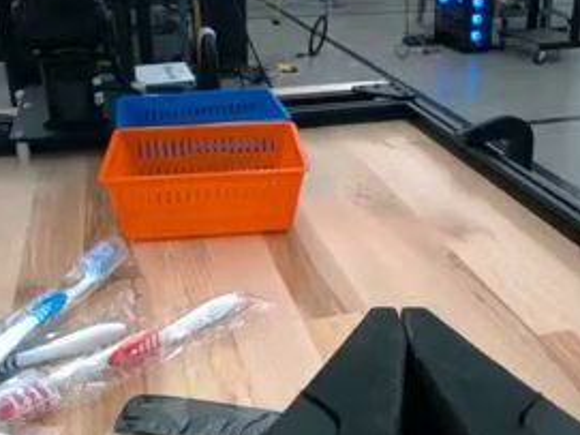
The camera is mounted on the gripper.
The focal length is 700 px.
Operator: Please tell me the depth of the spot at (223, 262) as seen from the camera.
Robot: 50.7 centimetres
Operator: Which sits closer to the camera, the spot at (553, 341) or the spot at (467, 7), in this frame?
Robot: the spot at (553, 341)
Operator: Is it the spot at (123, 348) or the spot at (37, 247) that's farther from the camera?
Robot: the spot at (37, 247)
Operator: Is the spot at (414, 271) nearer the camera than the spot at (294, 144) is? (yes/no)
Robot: yes
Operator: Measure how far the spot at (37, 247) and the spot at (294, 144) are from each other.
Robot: 21.5 centimetres
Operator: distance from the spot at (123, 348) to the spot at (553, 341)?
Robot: 25.3 centimetres
